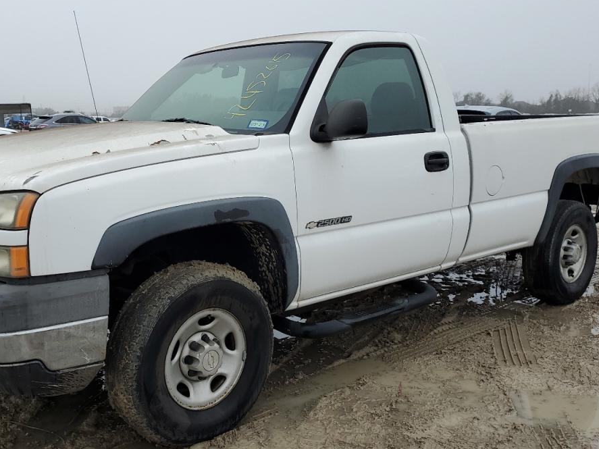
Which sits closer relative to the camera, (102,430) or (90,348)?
(90,348)

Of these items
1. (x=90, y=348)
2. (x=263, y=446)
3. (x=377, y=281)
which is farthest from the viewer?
(x=377, y=281)

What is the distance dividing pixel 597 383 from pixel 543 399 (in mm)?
438

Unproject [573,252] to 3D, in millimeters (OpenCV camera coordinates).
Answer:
(2127, 222, 5102)

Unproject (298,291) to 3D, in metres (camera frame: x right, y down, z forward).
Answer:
(-0.01, 0.34, 3.21)

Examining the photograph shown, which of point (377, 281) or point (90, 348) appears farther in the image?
point (377, 281)

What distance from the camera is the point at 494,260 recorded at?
686 cm

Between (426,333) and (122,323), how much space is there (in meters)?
2.52

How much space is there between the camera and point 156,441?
2761 millimetres

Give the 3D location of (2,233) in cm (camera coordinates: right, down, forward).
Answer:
(-112, 3, 232)

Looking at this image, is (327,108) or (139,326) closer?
(139,326)

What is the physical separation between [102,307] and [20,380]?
42 centimetres

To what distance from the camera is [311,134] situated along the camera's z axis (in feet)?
10.5

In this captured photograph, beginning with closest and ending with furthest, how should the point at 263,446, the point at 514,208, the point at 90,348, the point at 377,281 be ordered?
the point at 90,348 → the point at 263,446 → the point at 377,281 → the point at 514,208

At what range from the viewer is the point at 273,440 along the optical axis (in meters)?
3.00

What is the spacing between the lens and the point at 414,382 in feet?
12.2

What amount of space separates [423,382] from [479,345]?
0.80m

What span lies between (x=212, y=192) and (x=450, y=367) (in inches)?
79.5

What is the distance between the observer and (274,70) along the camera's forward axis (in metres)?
3.57

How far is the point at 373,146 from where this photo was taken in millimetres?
3485

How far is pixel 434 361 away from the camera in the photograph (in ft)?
13.2

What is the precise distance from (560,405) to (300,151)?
193 cm

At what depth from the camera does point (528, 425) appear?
3231 mm
